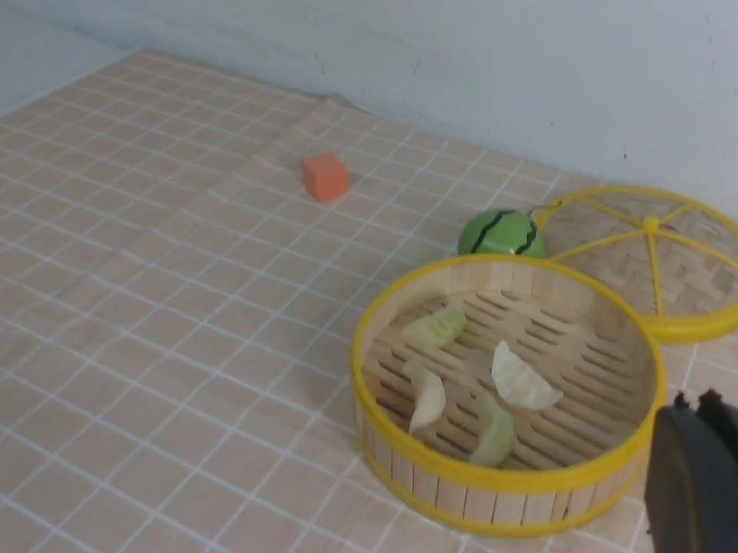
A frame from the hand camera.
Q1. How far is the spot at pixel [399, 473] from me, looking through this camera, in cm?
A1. About 45.5 cm.

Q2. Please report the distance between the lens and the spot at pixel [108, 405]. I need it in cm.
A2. About 56.0 cm.

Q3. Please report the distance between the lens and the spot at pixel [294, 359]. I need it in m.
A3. About 0.585 m.

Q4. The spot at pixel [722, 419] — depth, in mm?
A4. About 98 mm.

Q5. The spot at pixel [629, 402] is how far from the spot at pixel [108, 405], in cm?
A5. About 39.4 cm.

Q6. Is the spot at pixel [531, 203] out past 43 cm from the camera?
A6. Yes.

